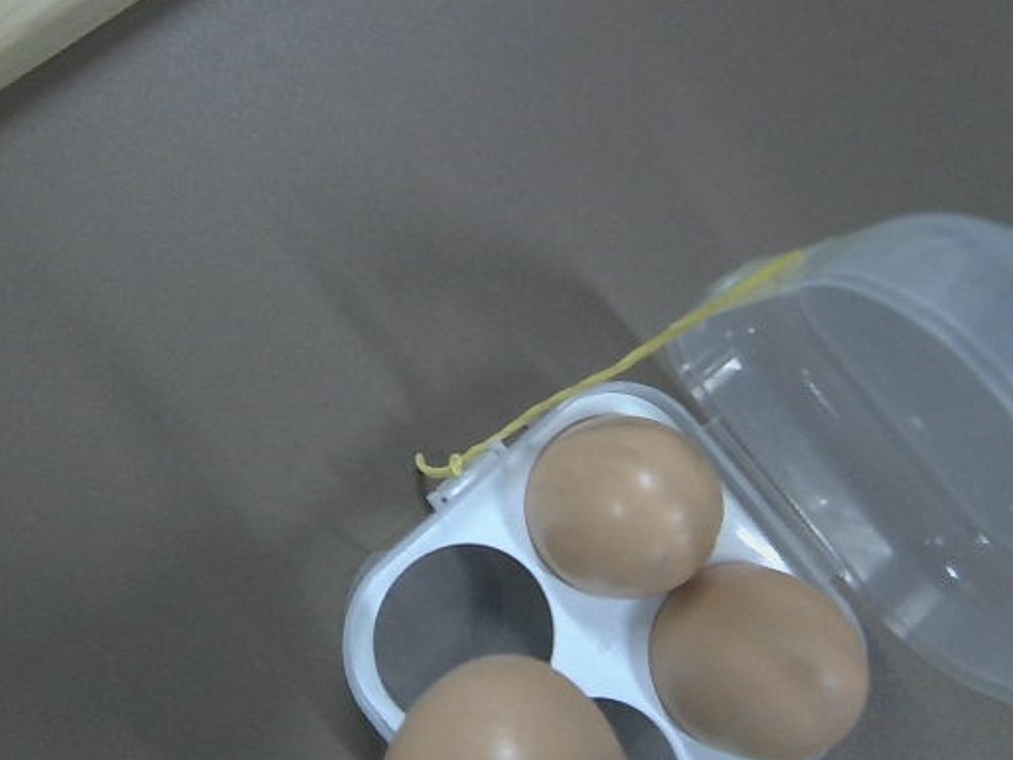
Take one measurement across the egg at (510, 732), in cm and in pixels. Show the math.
Actual span ≈ 3.5 cm
Edge pixels: (399, 732), (613, 732)
Span in the image = 613 − 399 = 214 px
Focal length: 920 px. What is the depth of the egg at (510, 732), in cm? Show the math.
Depth = focal length × actual span / span in the image = 920 × 3.5 / 214 = 15.0 cm
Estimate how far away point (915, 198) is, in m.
0.283
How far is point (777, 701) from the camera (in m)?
0.195
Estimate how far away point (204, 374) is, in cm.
24.0
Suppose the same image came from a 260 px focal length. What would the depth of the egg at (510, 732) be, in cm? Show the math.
Depth = focal length × actual span / span in the image = 260 × 3.5 / 214 = 4.3 cm
